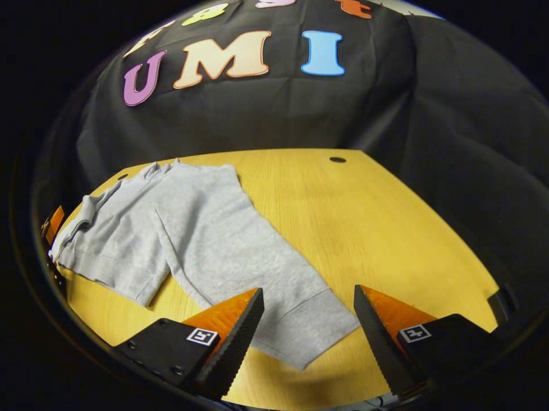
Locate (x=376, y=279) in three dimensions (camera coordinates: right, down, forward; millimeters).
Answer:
(124, 107, 185)

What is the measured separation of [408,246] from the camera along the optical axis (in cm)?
22.1

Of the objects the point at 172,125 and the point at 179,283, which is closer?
the point at 179,283

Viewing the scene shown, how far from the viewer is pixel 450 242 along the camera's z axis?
0.676ft

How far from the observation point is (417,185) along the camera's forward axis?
557mm

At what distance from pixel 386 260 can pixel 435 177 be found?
0.544 meters

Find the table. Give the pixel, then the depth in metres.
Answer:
(354,229), 0.270 metres

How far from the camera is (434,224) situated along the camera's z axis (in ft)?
0.827

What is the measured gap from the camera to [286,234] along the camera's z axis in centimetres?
27.1

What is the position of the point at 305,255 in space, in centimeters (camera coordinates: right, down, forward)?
(4.0, 7.6, 23.4)

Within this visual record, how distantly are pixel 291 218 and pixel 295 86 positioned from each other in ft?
1.870

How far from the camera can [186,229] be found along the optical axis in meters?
0.274

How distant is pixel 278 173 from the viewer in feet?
1.548

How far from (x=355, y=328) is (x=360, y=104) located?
77.0 centimetres

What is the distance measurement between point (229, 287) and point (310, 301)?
0.094 m

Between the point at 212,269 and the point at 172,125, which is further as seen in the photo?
the point at 172,125

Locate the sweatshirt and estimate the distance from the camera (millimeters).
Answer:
(183, 217), 293 millimeters

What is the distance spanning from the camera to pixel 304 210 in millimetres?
321

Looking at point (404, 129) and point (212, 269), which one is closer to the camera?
point (212, 269)
